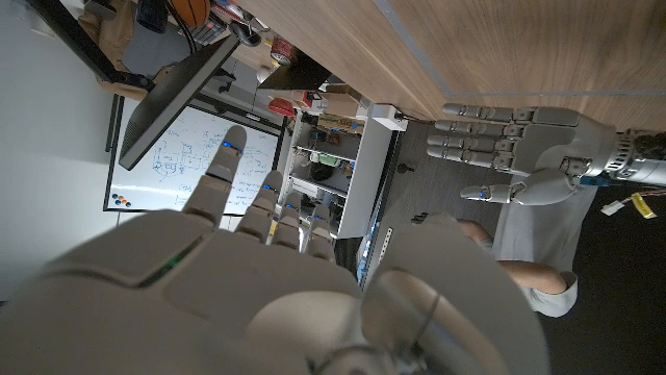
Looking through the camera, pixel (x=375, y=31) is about 16 in away.
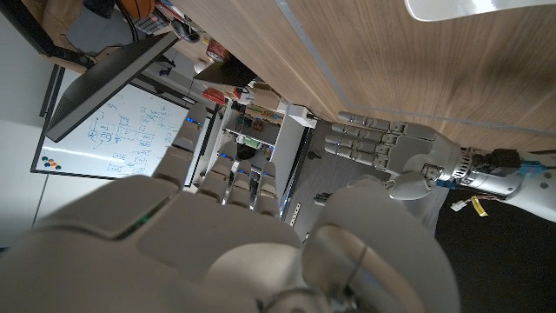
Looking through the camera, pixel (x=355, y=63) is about 15 in away.
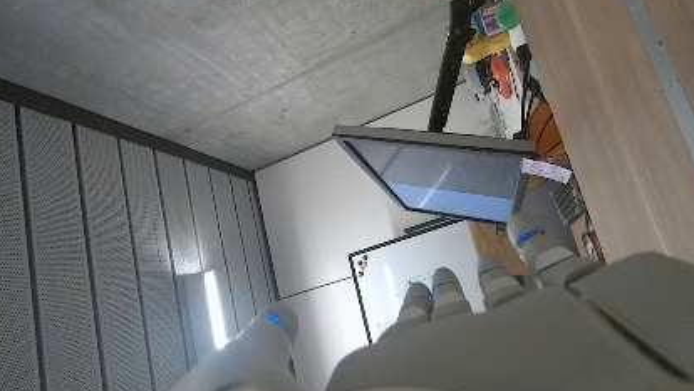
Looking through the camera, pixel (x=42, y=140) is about 58 in away.
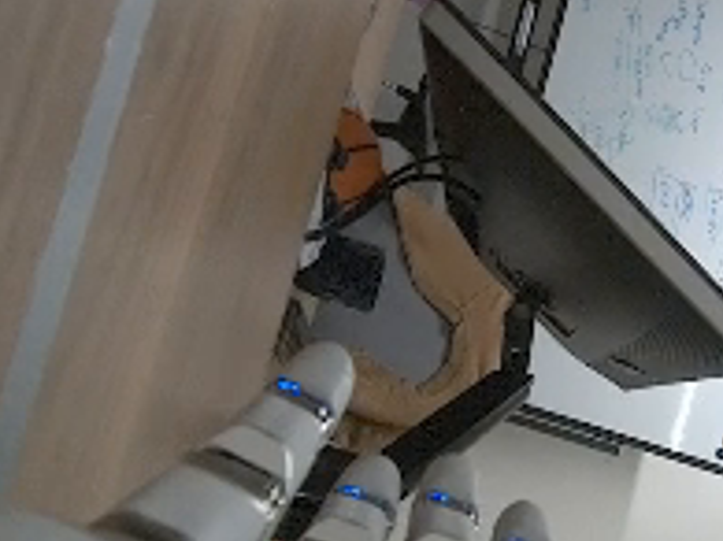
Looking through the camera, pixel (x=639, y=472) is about 75 in away.
